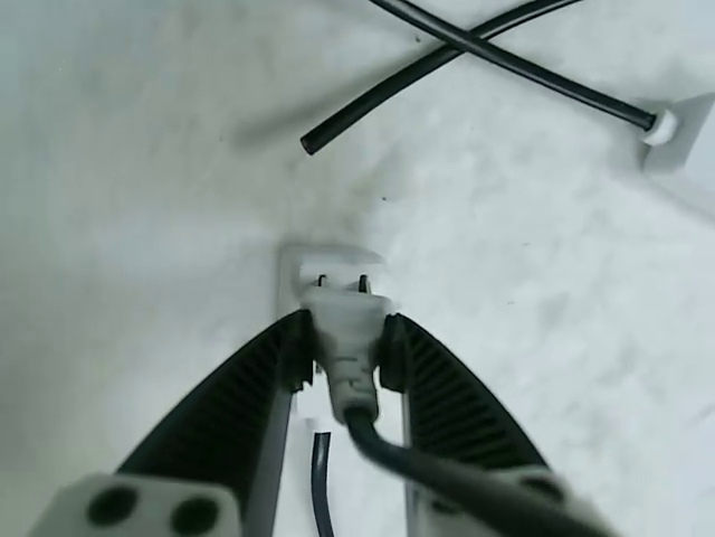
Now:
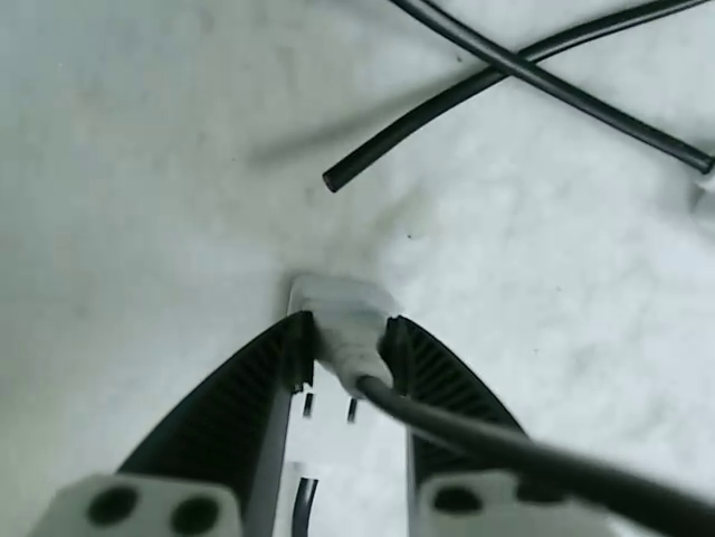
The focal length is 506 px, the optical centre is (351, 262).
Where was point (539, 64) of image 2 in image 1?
[490, 40]
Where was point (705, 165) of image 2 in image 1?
[647, 122]
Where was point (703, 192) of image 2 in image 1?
[649, 148]
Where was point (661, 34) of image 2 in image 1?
[597, 6]
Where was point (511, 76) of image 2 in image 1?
[466, 52]
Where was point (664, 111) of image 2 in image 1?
[606, 75]
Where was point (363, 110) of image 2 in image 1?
[335, 89]
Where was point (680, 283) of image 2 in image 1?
[637, 234]
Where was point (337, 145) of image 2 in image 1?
[314, 123]
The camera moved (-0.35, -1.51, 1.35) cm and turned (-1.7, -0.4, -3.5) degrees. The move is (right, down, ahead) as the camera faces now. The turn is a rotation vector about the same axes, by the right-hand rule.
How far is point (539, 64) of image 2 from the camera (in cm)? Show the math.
Match in image 1: (490, 40)
Lens distortion: small
Without the rotation = (490, 40) rotated by (1.7, 0.4, 3.5) degrees = (510, 31)
Parallax in y = 31 - 64 = -33 px
Pixels from centre = 31 - 262 = -231 px
Depth = (focal length * move down - pixels from centre * move ahead) / parallax = (506 * (-1.51) - (-231) * 1.35) / (-33) = (-764.06 - (-311.85)) / (-33) = -452.21 / (-33) = 13.7 cm
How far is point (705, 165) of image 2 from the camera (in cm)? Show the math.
Match in image 1: (647, 122)
Lens distortion: small
Without the rotation = (647, 122) rotated by (1.7, 0.4, 3.5) degrees = (663, 124)
Parallax in x = 663 - 705 = -42 px
Pixels from centre = 663 - 351 = 312 px
Depth = (focal length * move right - pixels from centre * move ahead) / parallax = (506 * (-0.35) - 312 * 1.35) / (-42) = (-177.1 - 421.2) / (-42) = -598.3 / (-42) = 14.2 cm
